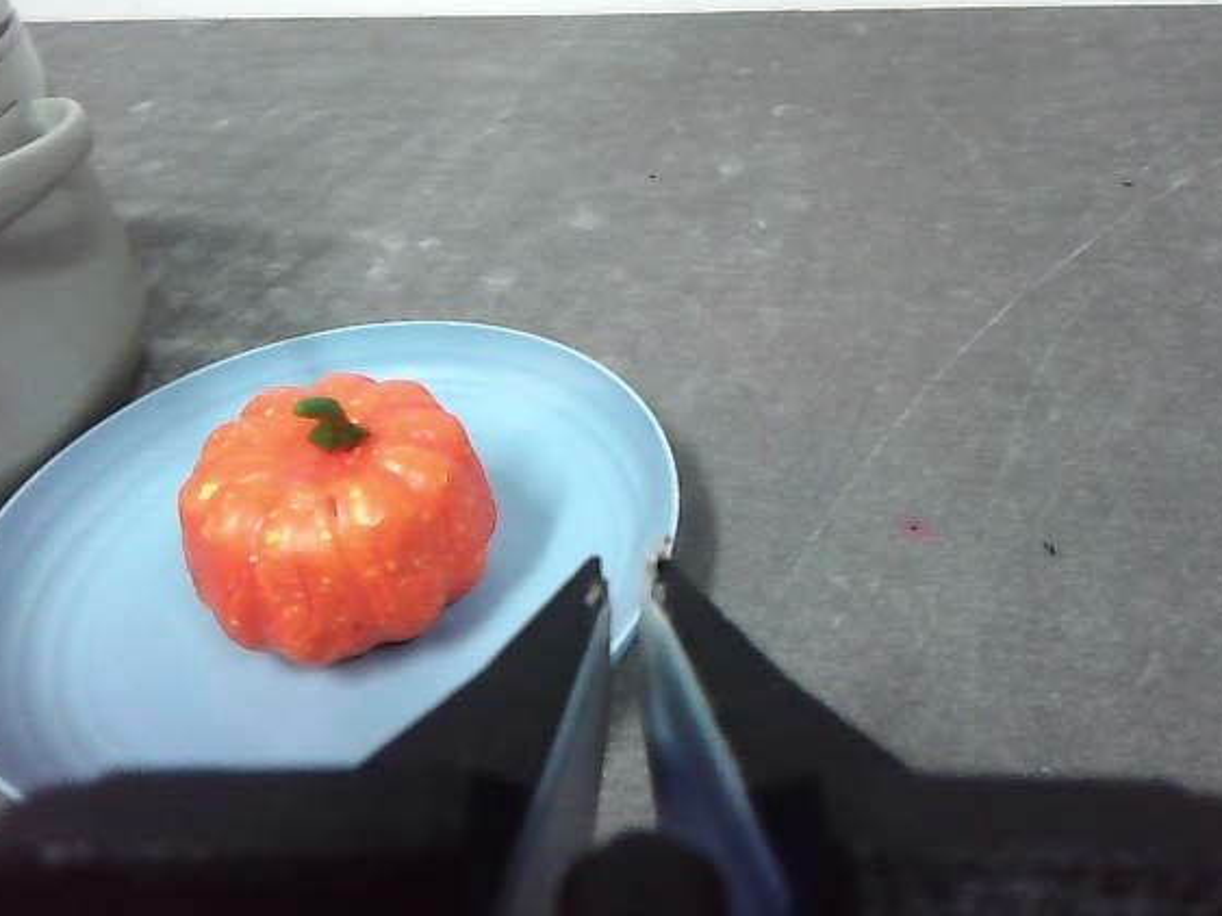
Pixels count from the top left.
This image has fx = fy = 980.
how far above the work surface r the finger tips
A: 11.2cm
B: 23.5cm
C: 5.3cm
A
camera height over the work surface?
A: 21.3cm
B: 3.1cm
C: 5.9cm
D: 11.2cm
A
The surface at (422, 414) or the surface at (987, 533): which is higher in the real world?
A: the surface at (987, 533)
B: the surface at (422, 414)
B
